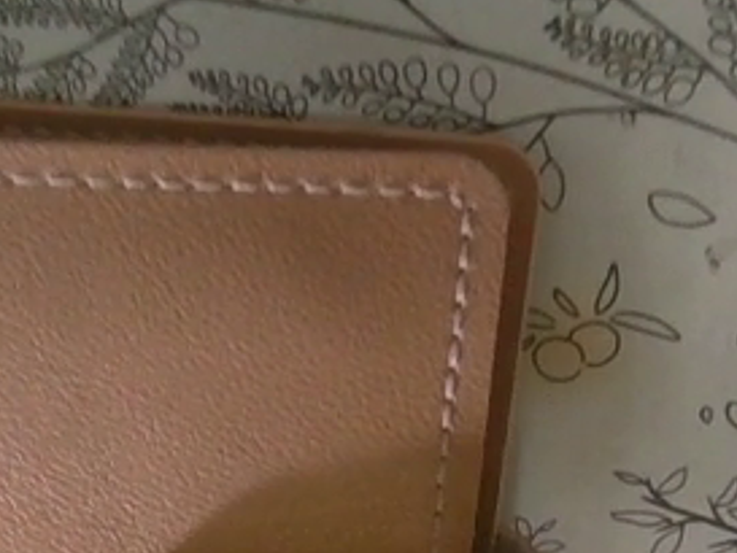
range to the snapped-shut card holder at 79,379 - 9.2 cm
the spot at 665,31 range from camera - 9.8 cm
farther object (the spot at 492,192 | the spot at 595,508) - the spot at 595,508
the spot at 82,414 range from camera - 9.3 cm
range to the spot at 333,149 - 8.8 cm
